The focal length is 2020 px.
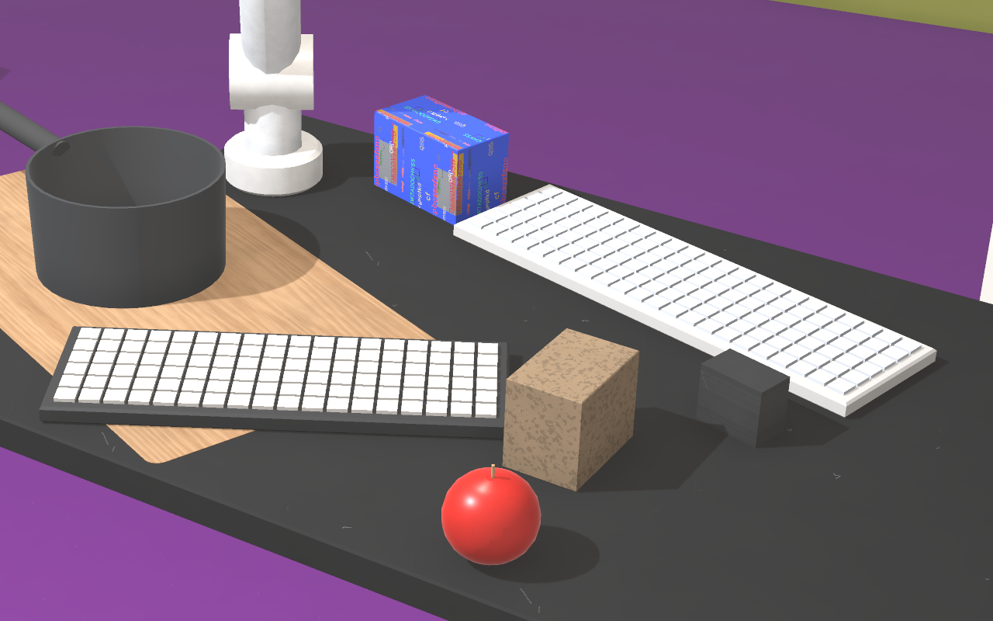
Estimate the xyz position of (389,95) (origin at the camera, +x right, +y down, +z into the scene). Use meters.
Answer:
(-0.225, -0.452, 4.237)

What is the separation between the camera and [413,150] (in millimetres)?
1880

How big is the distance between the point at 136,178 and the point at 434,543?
0.568 m

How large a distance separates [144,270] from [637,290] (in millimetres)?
419

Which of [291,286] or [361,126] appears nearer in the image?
[291,286]

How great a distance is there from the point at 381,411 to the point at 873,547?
38.4cm

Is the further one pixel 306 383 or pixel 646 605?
pixel 306 383

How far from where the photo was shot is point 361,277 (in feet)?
5.823

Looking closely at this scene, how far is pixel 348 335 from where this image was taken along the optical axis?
168.2cm

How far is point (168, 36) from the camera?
448.8 cm

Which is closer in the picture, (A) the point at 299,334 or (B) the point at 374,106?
(A) the point at 299,334

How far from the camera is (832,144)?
13.433 feet

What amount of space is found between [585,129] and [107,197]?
2.363 metres

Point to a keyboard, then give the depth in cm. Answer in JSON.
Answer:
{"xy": [698, 296], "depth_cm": 173.0}

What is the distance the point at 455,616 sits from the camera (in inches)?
54.67

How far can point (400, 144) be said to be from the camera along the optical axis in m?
1.892

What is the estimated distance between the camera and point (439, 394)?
157.1 cm

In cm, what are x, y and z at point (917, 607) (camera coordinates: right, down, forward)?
(28.8, 20.3, 138.1)
